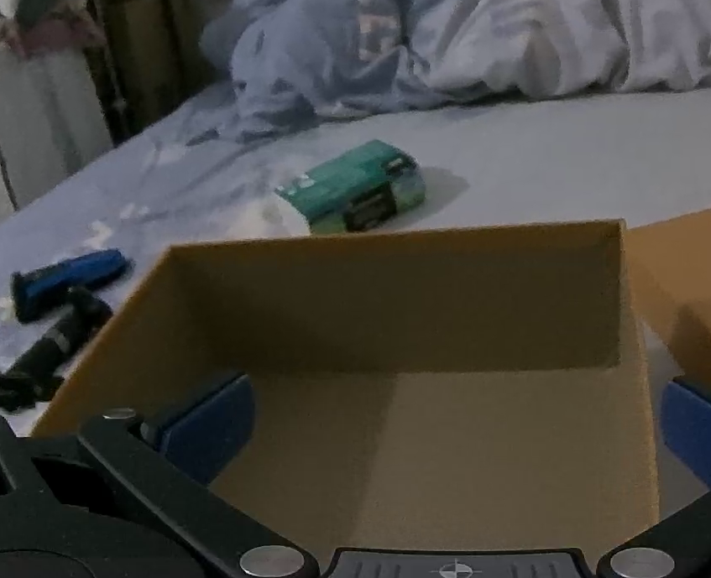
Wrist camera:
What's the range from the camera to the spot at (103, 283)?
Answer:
661 mm, roughly.
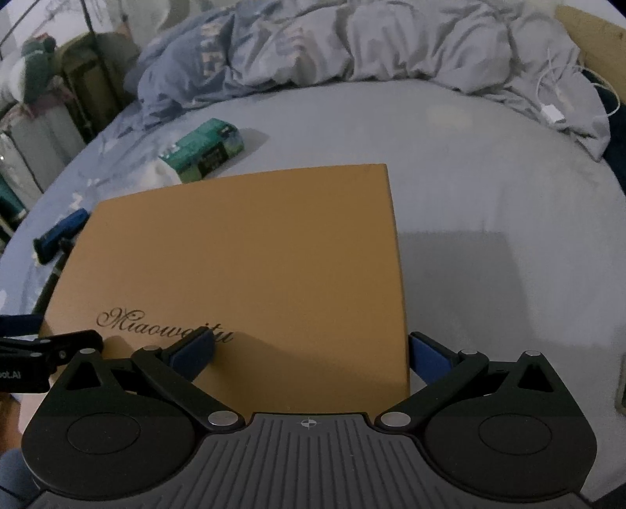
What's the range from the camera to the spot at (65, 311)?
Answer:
156 mm, roughly.
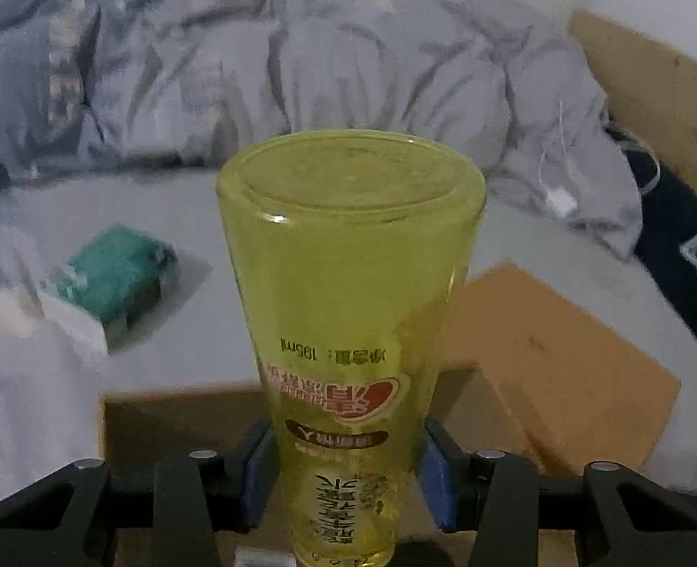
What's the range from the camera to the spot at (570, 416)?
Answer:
459 mm, roughly.
